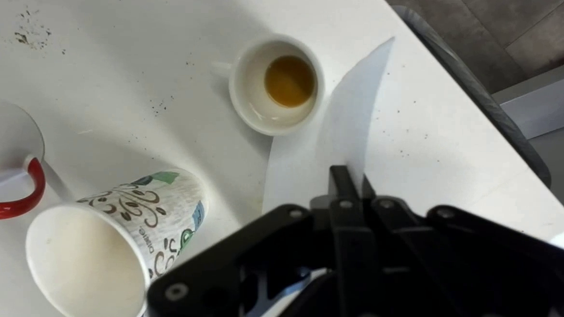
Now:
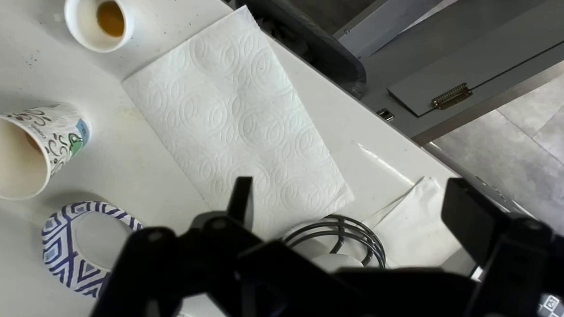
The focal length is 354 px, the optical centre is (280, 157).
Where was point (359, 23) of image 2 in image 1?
[514, 98]
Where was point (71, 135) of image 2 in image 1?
[184, 233]
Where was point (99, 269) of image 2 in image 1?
out of view
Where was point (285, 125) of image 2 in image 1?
hidden
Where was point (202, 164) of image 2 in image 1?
hidden
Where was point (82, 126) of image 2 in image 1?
[199, 212]
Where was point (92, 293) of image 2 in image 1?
out of view
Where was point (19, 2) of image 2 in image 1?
[168, 30]
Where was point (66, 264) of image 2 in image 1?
out of view
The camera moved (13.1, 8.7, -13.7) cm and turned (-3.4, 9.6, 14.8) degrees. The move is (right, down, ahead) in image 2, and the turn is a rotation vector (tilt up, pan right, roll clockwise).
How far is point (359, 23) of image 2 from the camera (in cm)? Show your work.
Same point in image 1: (514, 98)
Lens distortion: small
Without the rotation = (514, 98) rotated by (3.4, -9.6, -14.8) degrees = (417, 35)
Shift in x = 417 - 359 = 58 px
Pixels from centre = 417 - 280 = 137 px
Depth = (focal length * move right - pixels from centre * move ahead) / shift = (354 * 13.1 - 137 * (-13.7)) / 58 = (4637.4 - (-1876.9)) / 58 = 6514.3 / 58 = 112.3 cm
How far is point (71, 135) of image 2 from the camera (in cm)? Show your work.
Same point in image 1: (184, 233)
Lens distortion: small
Without the rotation = (184, 233) rotated by (3.4, -9.6, -14.8) degrees = (141, 246)
Shift in y = 246 - 135 = 111 px
Pixels from centre = 246 - 157 = 89 px
Depth = (focal length * move down - pixels from centre * move ahead) / shift = (354 * 8.7 - 89 * (-13.7)) / 111 = (3079.8 - (-1219.3)) / 111 = 4299.1 / 111 = 38.7 cm
